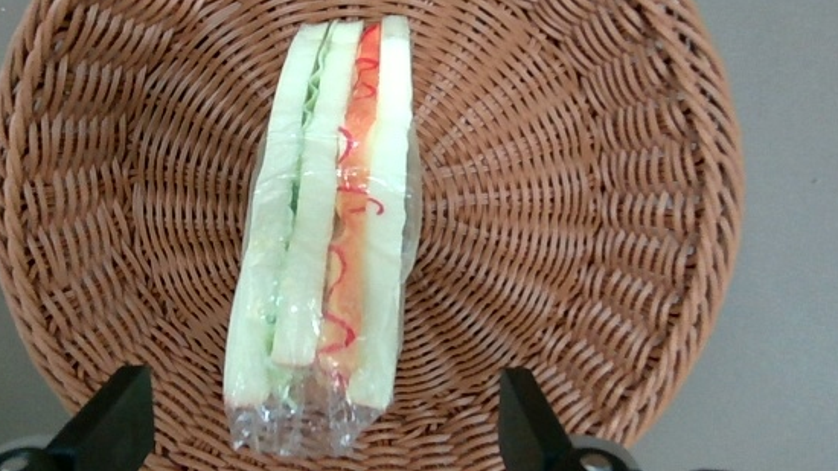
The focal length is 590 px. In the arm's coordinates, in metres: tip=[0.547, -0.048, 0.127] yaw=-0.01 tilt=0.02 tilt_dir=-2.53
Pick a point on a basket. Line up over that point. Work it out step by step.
Basket: at (578, 134)
Where the gripper would land: (330, 377)
Offset right in the picture ≈ 0.102 m
Offset up in the picture ≈ 0.056 m
Picture right, in the arm's axes = (cos(yaw), sin(yaw)) = (cos(-0.01), sin(-0.01)) = (1.000, -0.010)
Picture up, in the arm's axes = (-sin(yaw), cos(yaw)) = (0.010, 1.000)
Move = offset right × picture right + offset up × picture up = 0.102 × (1.000, -0.010) + 0.056 × (0.010, 1.000) = (0.103, 0.055) m
Target = tip + move = (0.547, -0.048) + (0.103, 0.055) = (0.650, 0.007) m
Distance to move = √(0.103² + 0.055²) = 0.117 m
Already lined up (within 0.02 m)? 0.117 ≥ 0.02, so no
